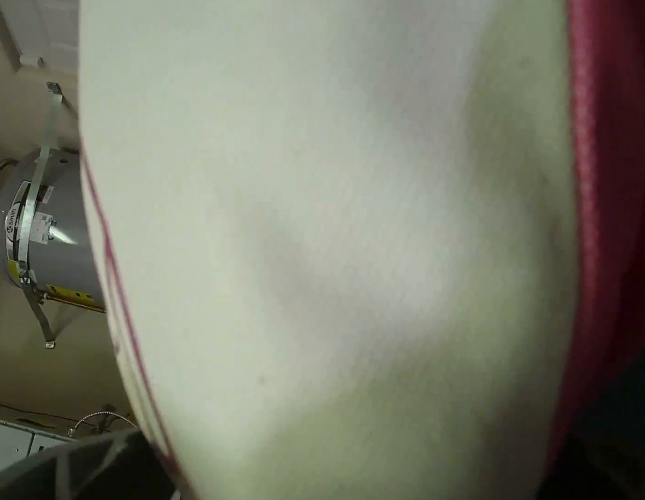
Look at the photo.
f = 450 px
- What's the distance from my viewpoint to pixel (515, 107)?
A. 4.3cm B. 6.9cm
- A
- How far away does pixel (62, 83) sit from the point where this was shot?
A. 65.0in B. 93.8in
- A
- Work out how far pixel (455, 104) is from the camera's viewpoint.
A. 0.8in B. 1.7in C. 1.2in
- B
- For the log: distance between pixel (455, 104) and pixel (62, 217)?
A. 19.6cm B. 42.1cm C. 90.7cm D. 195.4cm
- D
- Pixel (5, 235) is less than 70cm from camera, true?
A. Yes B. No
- B
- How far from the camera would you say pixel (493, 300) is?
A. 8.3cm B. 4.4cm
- B
